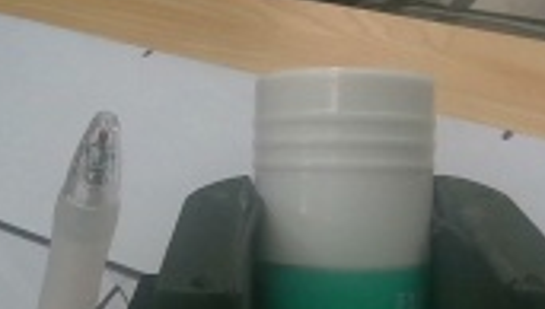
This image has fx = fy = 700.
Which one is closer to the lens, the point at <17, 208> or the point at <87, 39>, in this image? point at <17, 208>
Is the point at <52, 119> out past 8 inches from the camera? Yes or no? yes
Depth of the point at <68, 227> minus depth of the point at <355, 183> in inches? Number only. 1.7
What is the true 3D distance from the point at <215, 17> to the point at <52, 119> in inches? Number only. 5.4
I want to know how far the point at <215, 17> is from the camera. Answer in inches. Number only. 17.8
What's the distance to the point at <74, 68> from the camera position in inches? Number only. 15.4
